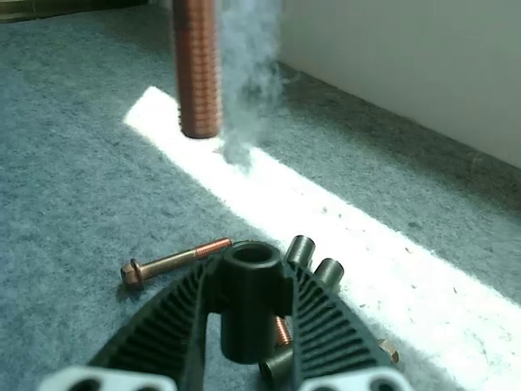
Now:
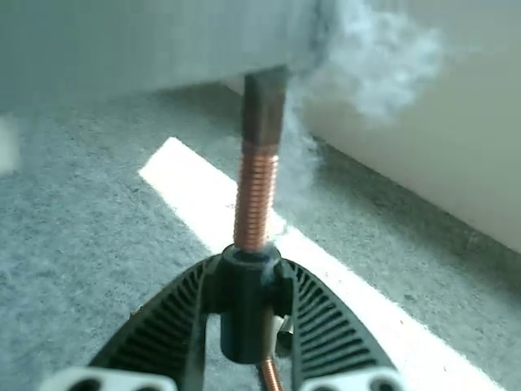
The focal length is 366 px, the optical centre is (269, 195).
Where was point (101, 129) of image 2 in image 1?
[73, 84]
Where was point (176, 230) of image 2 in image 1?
[163, 180]
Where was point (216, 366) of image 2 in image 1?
hidden
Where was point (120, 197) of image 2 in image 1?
[101, 152]
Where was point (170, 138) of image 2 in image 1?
[150, 87]
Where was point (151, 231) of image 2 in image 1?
[137, 184]
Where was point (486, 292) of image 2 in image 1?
[493, 212]
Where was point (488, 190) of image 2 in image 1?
[491, 107]
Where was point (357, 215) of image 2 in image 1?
[354, 148]
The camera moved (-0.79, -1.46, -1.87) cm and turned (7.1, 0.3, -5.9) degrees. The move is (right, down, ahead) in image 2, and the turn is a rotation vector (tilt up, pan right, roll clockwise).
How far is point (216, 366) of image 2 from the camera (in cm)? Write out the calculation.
In image 1: hidden, so can't triangulate
Depth by eye ≈ 23.6 cm
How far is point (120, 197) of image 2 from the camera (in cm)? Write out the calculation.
In image 1: (101, 152)
Lens distortion: small
Corrected for the turn = (101, 152) rotated by (-7.1, -0.3, 5.9) degrees = (103, 180)
Shift in x = 103 − 120 = -17 px
Pixels from centre = 103 − 269 = -166 px
Depth = (focal length × move right − pixels from centre × move ahead) ÷ shift = (366 × (-0.79) − (-166) × (-1.87)) ÷ (-17) = (-289.14 − 310.42) ÷ (-17) = -599.56 ÷ (-17) = 35.3 cm
